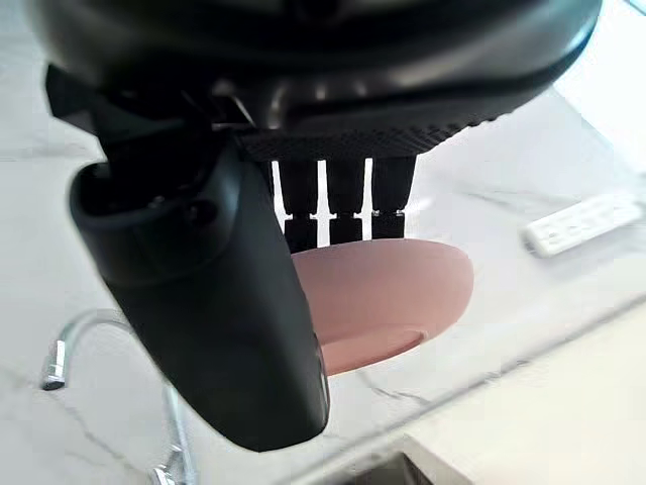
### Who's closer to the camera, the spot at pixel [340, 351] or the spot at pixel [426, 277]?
spot at pixel [426, 277]

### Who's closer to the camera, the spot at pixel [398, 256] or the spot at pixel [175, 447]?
spot at pixel [398, 256]

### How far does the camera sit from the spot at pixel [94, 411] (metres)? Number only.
0.543

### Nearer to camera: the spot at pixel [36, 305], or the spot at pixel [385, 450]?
spot at pixel [385, 450]

